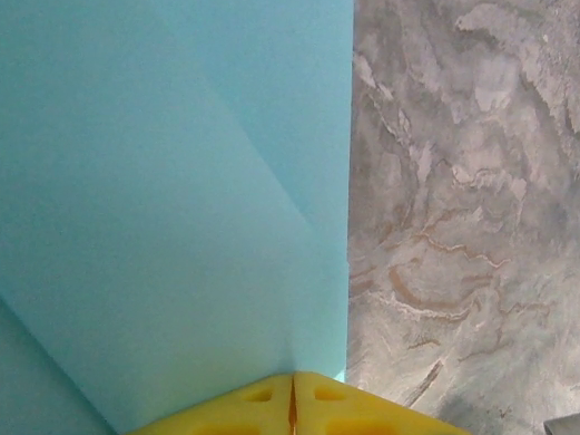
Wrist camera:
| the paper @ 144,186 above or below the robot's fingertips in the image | Above. |
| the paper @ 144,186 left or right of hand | Left. |
